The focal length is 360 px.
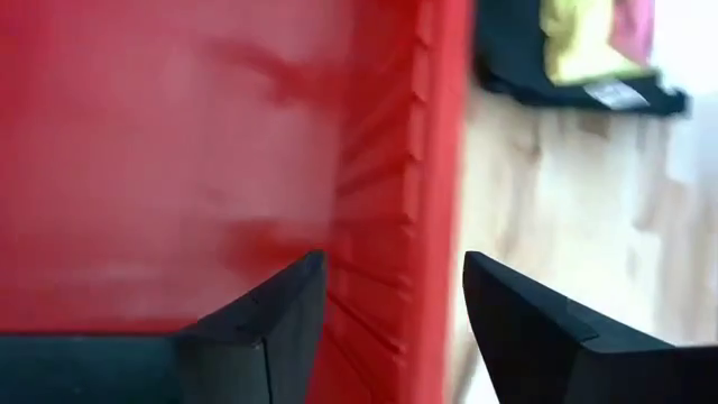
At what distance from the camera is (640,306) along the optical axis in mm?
424

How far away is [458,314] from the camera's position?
14.83 inches

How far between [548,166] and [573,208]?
0.187 feet

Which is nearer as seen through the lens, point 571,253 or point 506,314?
point 506,314

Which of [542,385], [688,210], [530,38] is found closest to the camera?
[542,385]

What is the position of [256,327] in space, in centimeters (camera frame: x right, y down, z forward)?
(-1.8, 2.1, 6.2)

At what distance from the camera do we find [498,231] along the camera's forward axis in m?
0.40

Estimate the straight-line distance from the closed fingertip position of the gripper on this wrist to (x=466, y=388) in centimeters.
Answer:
31.6

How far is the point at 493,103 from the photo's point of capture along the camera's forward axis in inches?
16.21

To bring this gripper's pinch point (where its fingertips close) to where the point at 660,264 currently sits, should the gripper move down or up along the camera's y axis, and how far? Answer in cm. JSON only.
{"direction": "down", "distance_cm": 5.1}

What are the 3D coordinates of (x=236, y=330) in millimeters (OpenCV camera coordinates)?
(-21, 21, 61)

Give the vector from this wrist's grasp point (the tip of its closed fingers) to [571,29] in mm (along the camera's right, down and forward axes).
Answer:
(163, -165, 187)

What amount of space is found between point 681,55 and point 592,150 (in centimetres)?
19.8

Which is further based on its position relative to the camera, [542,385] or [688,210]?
[688,210]

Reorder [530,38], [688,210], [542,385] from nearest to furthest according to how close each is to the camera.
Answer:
[542,385], [530,38], [688,210]

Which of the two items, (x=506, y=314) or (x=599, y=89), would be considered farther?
(x=599, y=89)

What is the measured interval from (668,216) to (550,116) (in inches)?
7.76

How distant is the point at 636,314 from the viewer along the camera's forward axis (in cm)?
42.2

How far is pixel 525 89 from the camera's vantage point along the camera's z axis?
0.37m

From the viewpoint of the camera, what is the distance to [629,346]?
0.06 m

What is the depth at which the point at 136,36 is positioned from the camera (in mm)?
289

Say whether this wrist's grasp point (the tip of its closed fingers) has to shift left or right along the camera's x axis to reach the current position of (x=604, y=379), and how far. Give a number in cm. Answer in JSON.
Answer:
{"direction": "right", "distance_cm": 2.4}

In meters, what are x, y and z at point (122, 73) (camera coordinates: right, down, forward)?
(-0.189, -0.105, 0.283)

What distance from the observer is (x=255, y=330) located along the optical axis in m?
0.06

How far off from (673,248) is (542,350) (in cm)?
51.5

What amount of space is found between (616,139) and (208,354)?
0.53 m

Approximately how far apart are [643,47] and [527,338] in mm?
329
